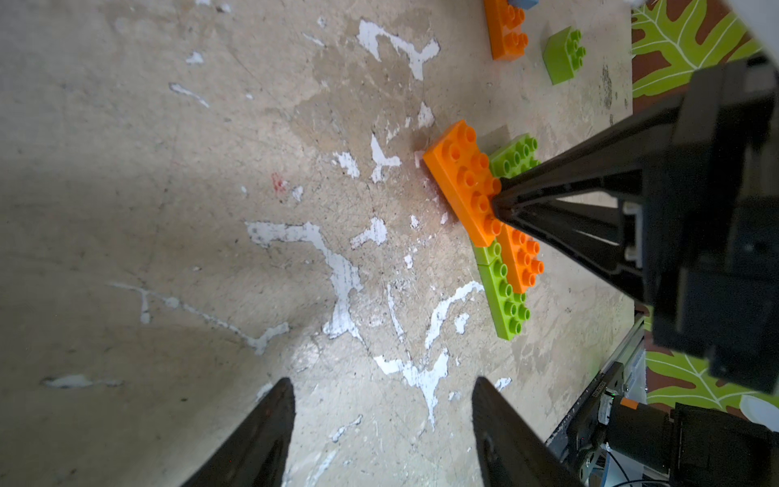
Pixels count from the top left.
If the photo is revealed on screen with a downward wipe, which of the top orange brick at (464, 181) or the lowest lime brick at (506, 303) shows up first?
the top orange brick
Viewing the camera frame correctly, on which side of the gripper is the top orange brick at (464, 181), right or left?
right
